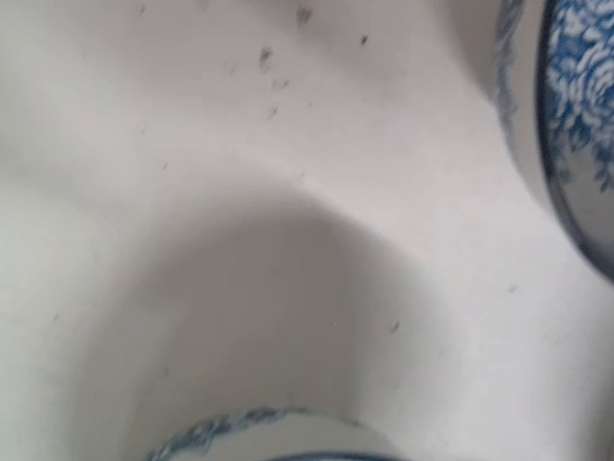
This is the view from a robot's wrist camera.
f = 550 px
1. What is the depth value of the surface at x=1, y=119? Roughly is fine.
13 cm
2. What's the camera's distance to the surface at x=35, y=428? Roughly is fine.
16 cm
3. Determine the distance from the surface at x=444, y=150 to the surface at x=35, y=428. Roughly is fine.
14 cm
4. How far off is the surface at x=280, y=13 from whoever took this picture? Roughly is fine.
14 cm
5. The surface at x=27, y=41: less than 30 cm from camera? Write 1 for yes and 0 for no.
1
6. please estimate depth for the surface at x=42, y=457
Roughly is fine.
16 cm
